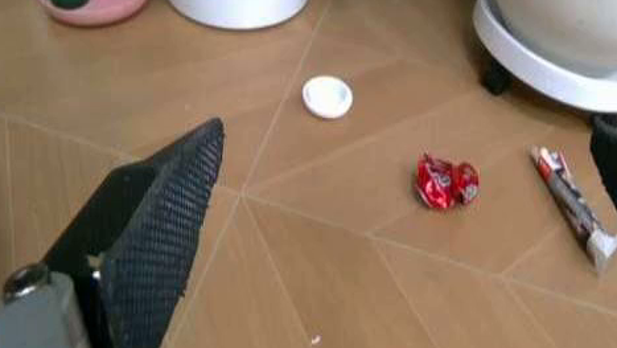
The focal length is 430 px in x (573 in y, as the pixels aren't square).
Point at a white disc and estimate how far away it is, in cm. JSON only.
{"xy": [329, 95], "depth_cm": 80.1}
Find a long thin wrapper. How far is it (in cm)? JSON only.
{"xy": [578, 207], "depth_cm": 67.6}
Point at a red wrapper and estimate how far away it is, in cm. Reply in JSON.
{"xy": [447, 183], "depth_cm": 66.0}
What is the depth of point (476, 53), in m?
0.99
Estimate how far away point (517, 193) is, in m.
0.73
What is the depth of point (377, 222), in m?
0.65
